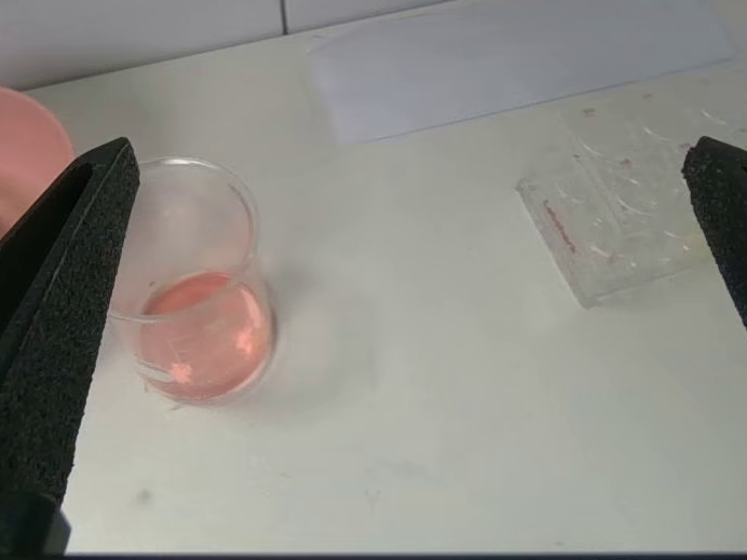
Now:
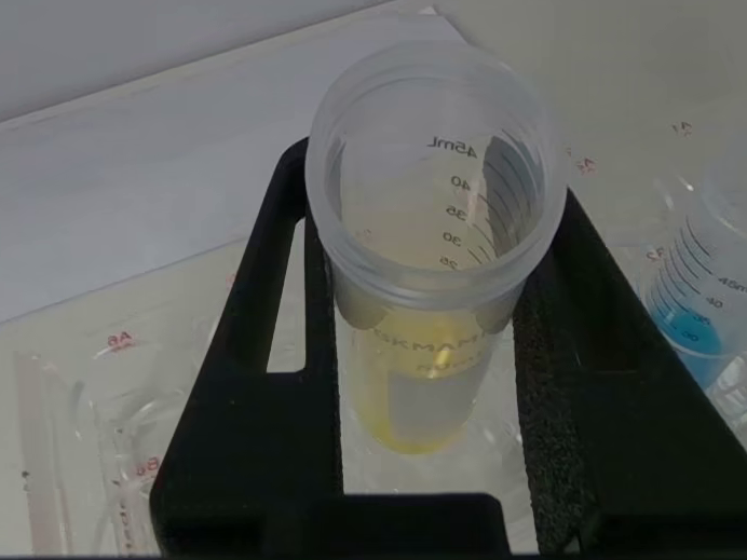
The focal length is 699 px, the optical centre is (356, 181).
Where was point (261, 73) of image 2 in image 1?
[556, 1]
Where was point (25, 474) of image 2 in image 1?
[470, 203]
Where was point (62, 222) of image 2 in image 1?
[450, 76]
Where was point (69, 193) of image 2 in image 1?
[450, 60]
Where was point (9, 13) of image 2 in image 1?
out of view
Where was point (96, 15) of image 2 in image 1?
out of view
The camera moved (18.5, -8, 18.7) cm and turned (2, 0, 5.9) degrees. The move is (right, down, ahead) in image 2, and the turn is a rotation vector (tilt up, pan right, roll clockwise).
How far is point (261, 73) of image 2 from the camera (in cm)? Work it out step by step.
Match in image 1: (556, 1)
Lens distortion: small
With the camera's turn undone = (556, 1) rotated by (-2, 0, -5.9) degrees = (536, 7)
Shift in x = 536 - 261 = 275 px
Pixels from centre = 536 - 356 = 180 px
Depth = (focal length · move right - pixels from centre · move ahead) / shift = (699 · 18.5 - 180 · 18.7) / 275 = (12931.5 - 3366) / 275 = 9565.5 / 275 = 34.8 cm
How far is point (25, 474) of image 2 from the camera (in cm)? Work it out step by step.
Match in image 1: (470, 203)
Lens distortion: small
With the camera's turn undone = (470, 203) rotated by (-2, 0, -5.9) degrees = (473, 216)
Shift in x = 473 - 25 = 448 px
Pixels from centre = 473 - 356 = 117 px
Depth = (focal length · move right - pixels from centre · move ahead) / shift = (699 · 18.5 - 117 · 18.7) / 448 = (12931.5 - 2187.9) / 448 = 10743.6 / 448 = 24.0 cm
